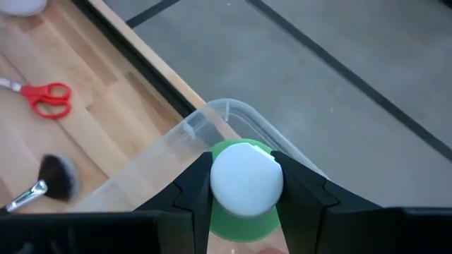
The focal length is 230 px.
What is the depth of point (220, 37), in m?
1.482
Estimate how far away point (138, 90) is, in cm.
35.8
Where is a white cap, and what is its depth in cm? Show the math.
Position in the image: (247, 180)
Edge pixels: (216, 158), (275, 203)
Apparent size = sqrt((275 - 216)^2 + (203 - 158)^2) = 74 px
Actual size ≈ 2.6 cm
Depth = focal length * actual size / apparent size = 230 * 2.6 / 74 = 8.1 cm
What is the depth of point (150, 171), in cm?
17.3
